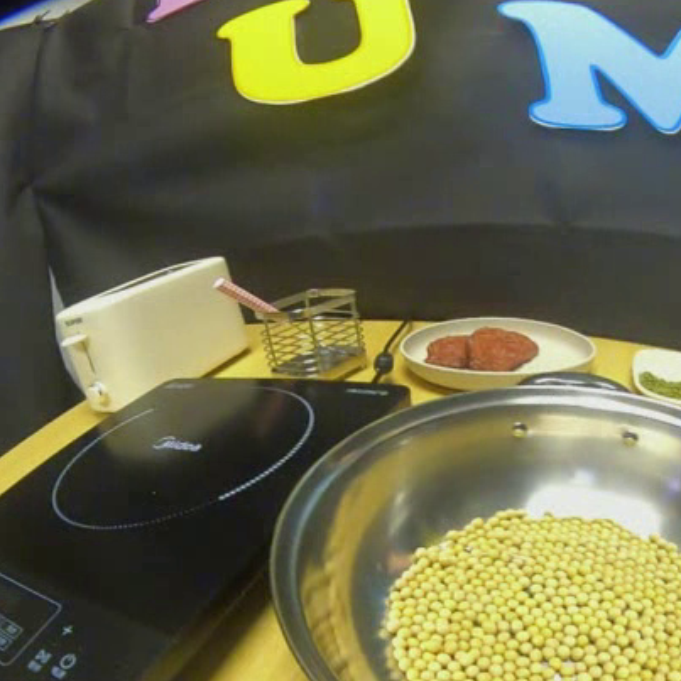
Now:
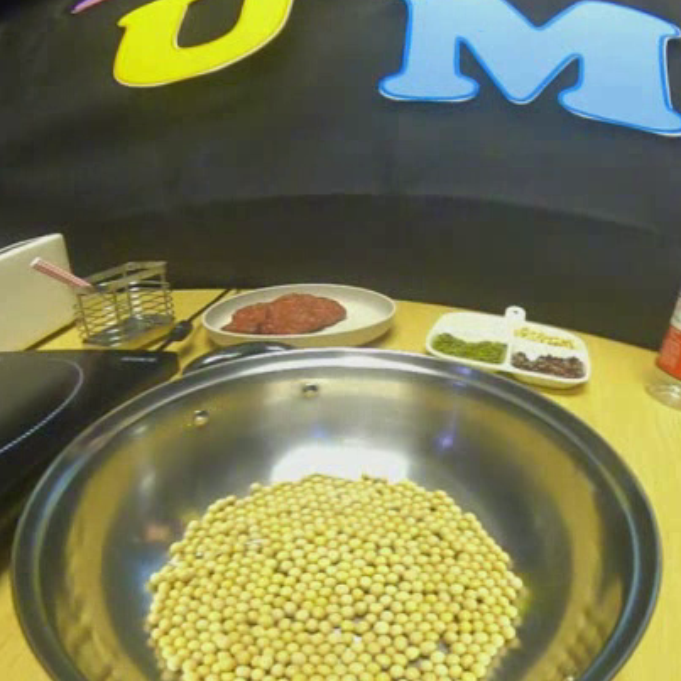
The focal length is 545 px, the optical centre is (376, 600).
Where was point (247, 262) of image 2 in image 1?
[418, 292]
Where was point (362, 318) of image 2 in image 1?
[557, 354]
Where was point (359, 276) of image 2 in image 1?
[536, 309]
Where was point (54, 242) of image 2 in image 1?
[217, 266]
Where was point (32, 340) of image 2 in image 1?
[209, 367]
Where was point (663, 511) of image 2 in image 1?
out of view
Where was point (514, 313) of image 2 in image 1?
out of view
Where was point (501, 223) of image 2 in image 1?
[673, 256]
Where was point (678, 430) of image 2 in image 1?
out of view
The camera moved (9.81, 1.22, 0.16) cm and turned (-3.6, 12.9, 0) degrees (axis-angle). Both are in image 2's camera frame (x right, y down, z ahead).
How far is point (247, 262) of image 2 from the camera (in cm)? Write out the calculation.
In image 1: (418, 292)
Lens distortion: too large to triangulate
Depth by eye ~ 60.3 cm
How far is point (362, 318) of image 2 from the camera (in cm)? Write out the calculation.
In image 1: (557, 354)
Lens distortion: too large to triangulate
Depth by eye ~ 54.4 cm
